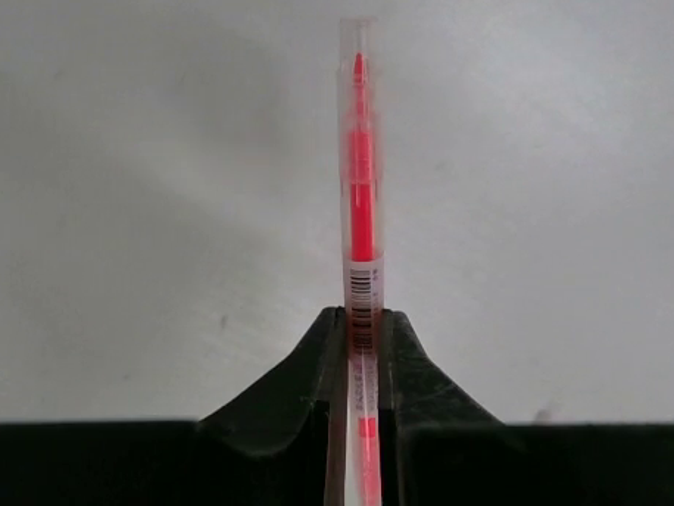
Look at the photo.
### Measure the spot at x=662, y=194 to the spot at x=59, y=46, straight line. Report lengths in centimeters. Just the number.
20.4

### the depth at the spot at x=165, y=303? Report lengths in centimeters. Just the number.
20.0

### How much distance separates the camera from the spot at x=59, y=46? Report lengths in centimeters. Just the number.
17.1

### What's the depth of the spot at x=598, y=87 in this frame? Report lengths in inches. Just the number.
7.3

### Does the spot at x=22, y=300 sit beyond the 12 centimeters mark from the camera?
Yes

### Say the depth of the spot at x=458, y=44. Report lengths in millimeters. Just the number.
178

